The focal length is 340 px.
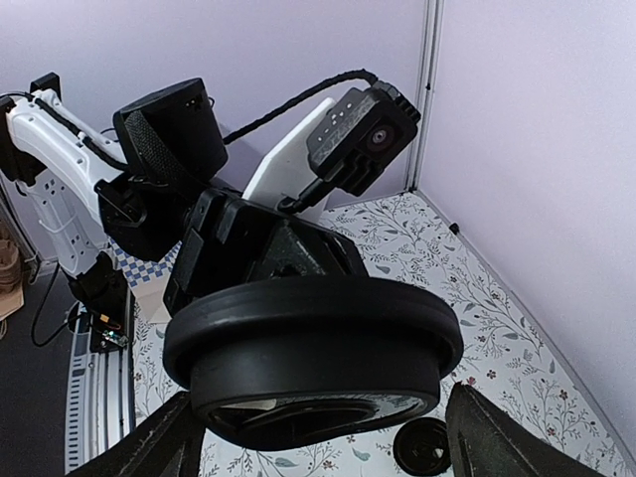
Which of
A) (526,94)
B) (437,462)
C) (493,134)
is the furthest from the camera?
(493,134)

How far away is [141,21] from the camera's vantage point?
0.462 meters

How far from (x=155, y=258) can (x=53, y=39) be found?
54.3cm

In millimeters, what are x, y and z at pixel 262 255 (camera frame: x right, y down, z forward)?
(-24, 8, 143)

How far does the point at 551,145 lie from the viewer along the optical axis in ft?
1.515

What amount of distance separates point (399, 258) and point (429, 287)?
0.092 meters

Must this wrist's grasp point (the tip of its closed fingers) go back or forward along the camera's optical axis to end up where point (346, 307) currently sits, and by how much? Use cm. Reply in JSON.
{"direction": "back", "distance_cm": 3.1}

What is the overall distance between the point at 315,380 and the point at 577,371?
2.131 feet

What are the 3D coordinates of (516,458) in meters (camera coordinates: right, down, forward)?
(0.042, 0.047, 0.053)

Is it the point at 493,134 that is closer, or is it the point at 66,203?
the point at 66,203

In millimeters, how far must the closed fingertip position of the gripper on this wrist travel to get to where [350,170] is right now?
102

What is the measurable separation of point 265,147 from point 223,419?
69.4 centimetres

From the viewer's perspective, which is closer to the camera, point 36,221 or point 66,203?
point 66,203

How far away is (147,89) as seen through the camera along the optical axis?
1.797ft

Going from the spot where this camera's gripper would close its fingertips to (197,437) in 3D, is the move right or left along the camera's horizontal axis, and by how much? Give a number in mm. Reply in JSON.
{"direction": "left", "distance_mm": 40}

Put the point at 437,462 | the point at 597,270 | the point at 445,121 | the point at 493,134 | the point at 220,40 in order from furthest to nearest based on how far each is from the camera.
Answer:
the point at 445,121 → the point at 493,134 → the point at 220,40 → the point at 597,270 → the point at 437,462

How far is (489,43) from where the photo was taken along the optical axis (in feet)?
1.702

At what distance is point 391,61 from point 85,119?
0.658 metres

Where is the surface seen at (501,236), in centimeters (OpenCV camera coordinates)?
(37.3, 0.0, 62.8)

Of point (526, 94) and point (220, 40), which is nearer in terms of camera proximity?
point (526, 94)

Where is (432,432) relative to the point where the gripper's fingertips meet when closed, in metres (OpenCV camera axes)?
(0.157, 0.223, 0.308)

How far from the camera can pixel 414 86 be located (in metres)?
0.745

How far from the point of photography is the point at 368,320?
63 millimetres

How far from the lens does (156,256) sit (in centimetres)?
24.0

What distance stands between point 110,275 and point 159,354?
16.2cm

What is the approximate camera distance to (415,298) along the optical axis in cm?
6.9

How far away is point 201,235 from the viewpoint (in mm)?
137
